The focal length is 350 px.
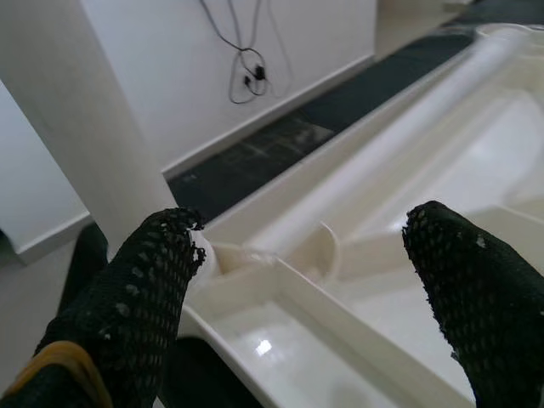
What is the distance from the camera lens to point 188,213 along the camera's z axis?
97 mm

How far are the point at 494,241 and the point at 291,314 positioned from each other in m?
0.13

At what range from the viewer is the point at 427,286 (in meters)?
0.09

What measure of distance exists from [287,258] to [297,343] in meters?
0.04

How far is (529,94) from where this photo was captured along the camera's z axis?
0.34m

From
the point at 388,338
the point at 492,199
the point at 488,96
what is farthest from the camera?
the point at 488,96

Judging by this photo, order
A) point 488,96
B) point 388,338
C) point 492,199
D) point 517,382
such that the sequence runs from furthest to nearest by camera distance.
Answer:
point 488,96, point 492,199, point 388,338, point 517,382

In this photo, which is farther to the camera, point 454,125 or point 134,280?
point 454,125

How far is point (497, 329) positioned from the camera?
0.214ft

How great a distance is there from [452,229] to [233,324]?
140mm

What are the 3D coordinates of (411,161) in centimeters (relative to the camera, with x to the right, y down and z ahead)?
(11.0, -3.1, 27.8)

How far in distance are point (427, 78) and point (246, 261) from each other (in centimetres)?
28.5

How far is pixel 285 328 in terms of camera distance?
18.3cm

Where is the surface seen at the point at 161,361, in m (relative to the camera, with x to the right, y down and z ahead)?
(-0.024, 0.034, 0.071)

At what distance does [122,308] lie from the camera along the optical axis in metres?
0.06

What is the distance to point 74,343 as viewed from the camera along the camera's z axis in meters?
0.06

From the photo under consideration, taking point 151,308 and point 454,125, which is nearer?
point 151,308

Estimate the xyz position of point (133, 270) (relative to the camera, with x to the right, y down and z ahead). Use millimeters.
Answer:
(-29, 14, 69)

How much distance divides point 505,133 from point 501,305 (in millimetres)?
297

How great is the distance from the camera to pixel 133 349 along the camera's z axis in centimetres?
6.2

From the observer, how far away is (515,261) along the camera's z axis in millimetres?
68

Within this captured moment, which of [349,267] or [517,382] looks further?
[349,267]

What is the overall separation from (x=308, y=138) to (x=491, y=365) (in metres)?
0.32
